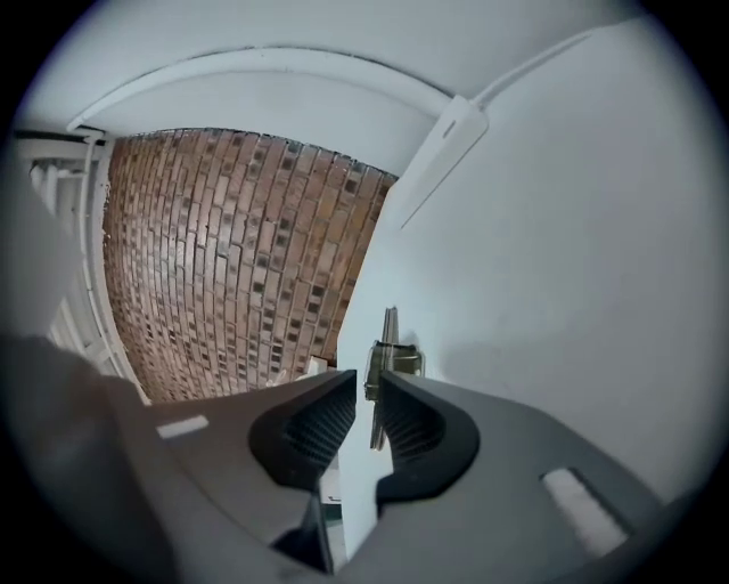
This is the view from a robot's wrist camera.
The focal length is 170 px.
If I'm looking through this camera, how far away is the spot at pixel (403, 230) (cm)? 30.3
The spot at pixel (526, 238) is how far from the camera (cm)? 8.3
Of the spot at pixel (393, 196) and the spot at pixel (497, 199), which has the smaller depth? spot at pixel (497, 199)
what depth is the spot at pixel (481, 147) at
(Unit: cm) 13.1
